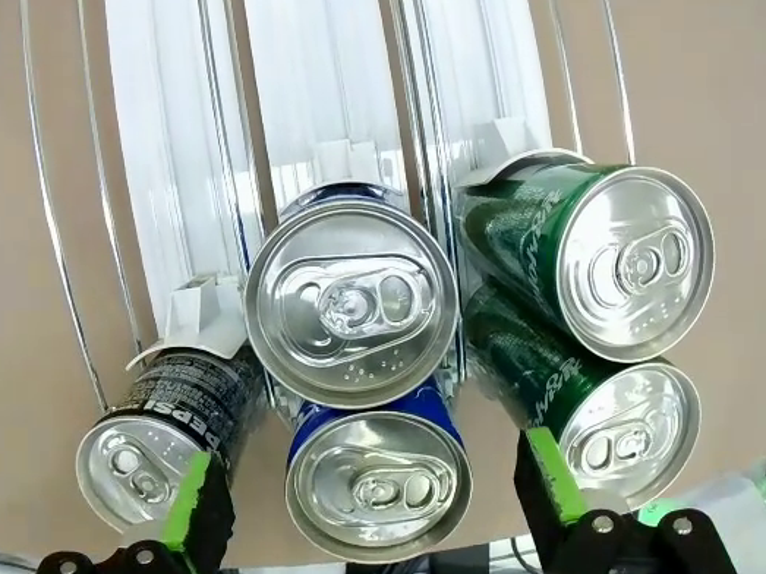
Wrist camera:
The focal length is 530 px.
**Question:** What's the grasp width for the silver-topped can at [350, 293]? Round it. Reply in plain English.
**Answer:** The real-world width of the silver-topped can at [350, 293] is close to 5 cm.

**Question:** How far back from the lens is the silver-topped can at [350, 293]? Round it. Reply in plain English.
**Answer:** The silver-topped can at [350, 293] has a depth from the camera of 12 cm.

